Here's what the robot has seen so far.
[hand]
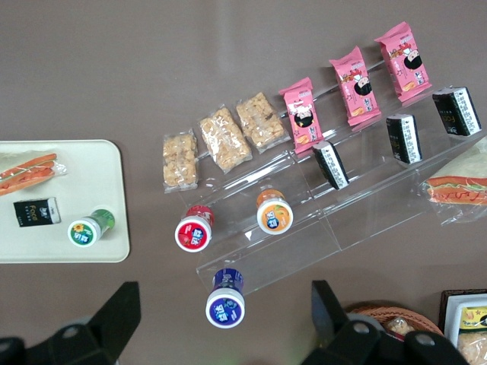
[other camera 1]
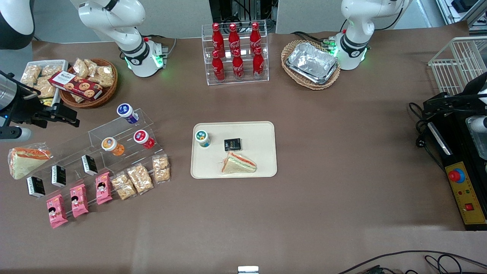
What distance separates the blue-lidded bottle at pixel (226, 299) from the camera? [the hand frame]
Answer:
About 40.5 cm
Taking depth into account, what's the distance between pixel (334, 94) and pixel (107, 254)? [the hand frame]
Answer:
About 58.4 cm
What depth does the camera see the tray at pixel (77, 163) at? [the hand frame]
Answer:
About 59.9 cm
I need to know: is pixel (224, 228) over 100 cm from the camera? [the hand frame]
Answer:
Nope
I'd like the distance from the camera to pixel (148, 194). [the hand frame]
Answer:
About 61.3 cm
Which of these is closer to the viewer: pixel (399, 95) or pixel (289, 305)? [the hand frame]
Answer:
Pixel (399, 95)
